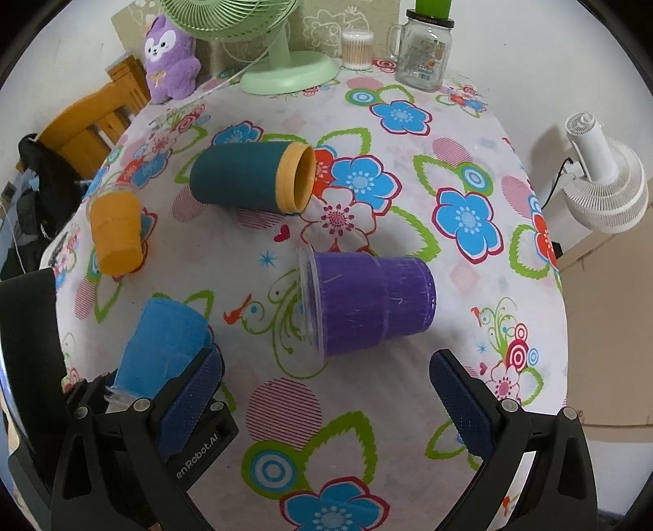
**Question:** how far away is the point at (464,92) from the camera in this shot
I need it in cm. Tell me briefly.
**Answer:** The point at (464,92) sits about 30.6 cm away.

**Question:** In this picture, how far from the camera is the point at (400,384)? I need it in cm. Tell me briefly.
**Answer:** 17.2 cm from the camera.

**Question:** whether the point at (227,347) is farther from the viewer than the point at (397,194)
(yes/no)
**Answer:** no

